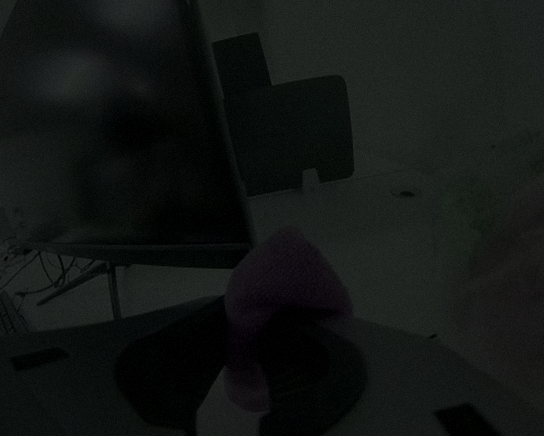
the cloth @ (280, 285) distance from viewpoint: 7.7 cm
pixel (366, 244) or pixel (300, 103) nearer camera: pixel (366, 244)
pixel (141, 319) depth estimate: 6.5 cm
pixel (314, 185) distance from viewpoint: 48.8 cm
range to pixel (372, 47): 52.9 cm
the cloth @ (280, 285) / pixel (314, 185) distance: 43.9 cm
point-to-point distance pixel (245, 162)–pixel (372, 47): 68.1 cm
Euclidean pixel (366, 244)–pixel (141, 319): 30.8 cm
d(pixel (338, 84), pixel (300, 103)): 9.7 cm
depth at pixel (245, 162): 46.3 cm
